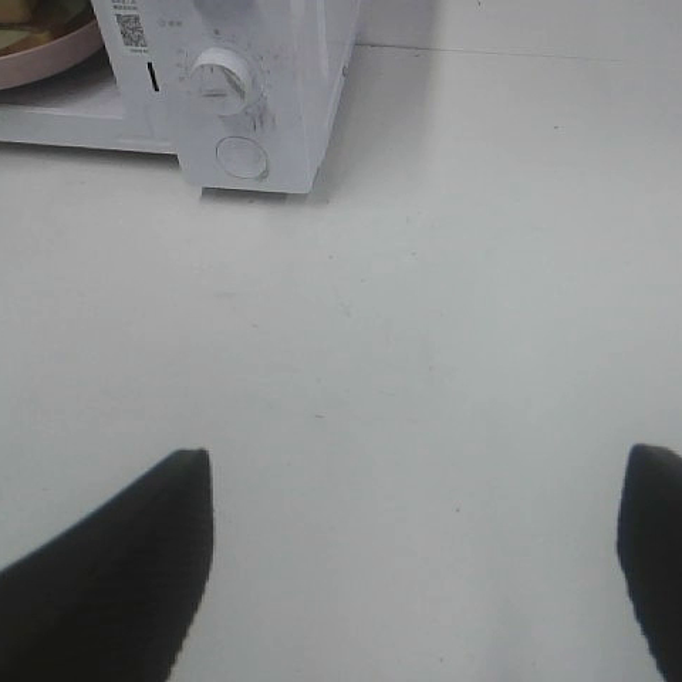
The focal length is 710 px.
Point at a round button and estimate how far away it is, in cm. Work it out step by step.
Position in the image: (242, 157)
Edge pixels: (218, 157), (266, 157)
Size in pixels = 266 - 218 = 48 px
True size ≈ 3.4 cm
Distance = focal length * true size / size in pixels = 710 * 3.4 / 48 = 50.3 cm
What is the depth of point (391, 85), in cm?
64.8
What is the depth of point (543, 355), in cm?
44.9
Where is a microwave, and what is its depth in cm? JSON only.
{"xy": [220, 84], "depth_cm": 43.8}
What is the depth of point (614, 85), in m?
0.661
